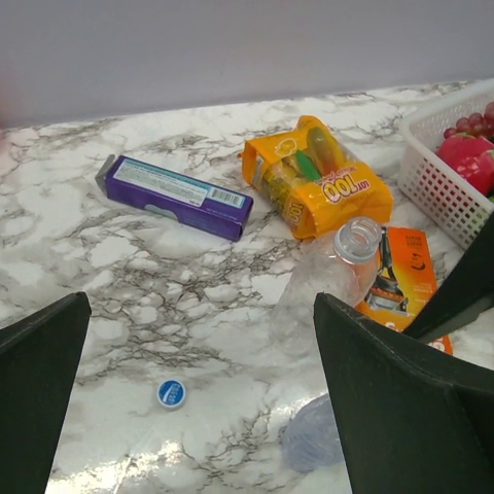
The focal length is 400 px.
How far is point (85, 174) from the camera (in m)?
0.566
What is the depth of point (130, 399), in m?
0.409
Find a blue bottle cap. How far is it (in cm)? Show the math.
Position in the image: (171, 391)
Opposite edges: (171, 379), (171, 409)
Size in the image = 409 - 379 = 30 px
Physical size ≈ 2.8 cm
Depth = focal length * physical size / size in the image = 400 * 2.8 / 30 = 37.3 cm
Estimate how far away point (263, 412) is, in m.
0.413
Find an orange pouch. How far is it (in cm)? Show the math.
Position in the image: (300, 169)
Opposite edges: (280, 213), (347, 155)
Size in the image = sqrt((347 - 280)^2 + (213 - 155)^2) = 89 px
Physical size ≈ 11.6 cm
Depth = focal length * physical size / size in the image = 400 * 11.6 / 89 = 52.1 cm
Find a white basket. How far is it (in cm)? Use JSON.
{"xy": [451, 201], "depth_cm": 51.3}
